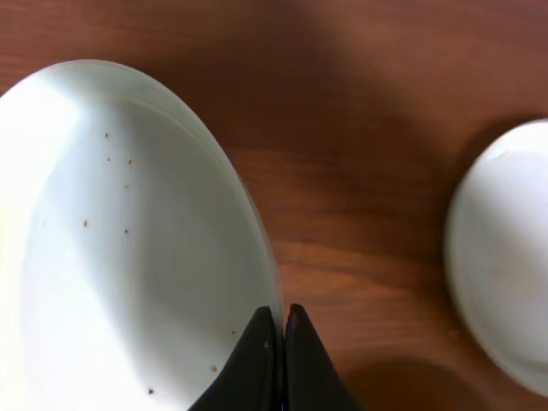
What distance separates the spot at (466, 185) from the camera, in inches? 10.1 in
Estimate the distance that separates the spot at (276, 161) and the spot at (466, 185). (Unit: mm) 135 mm
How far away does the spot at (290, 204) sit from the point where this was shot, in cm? 22.8 cm
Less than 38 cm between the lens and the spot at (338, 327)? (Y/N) Y
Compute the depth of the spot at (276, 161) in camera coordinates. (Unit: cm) 23.0 cm
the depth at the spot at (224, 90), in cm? 22.8 cm
